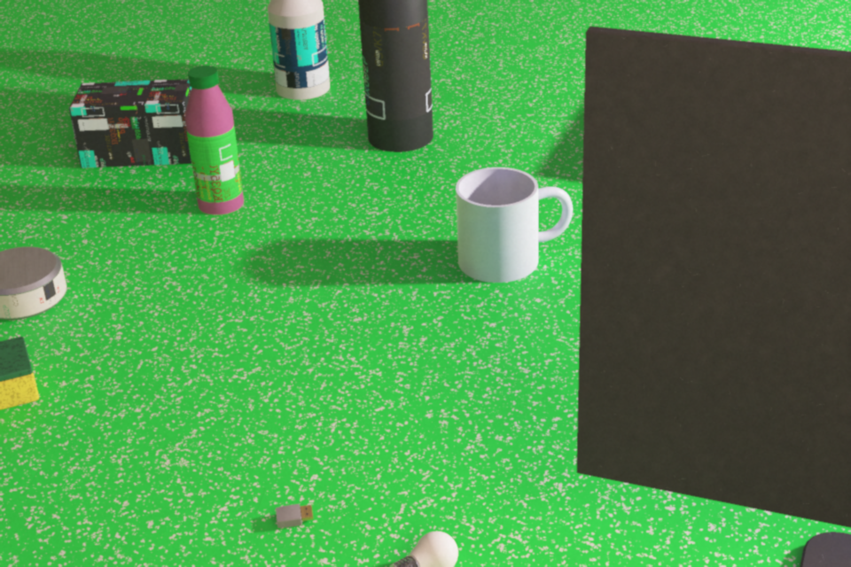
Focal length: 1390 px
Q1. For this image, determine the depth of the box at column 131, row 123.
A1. 1.55 m

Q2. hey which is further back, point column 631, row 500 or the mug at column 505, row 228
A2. the mug at column 505, row 228

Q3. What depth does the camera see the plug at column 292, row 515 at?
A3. 1.06 m

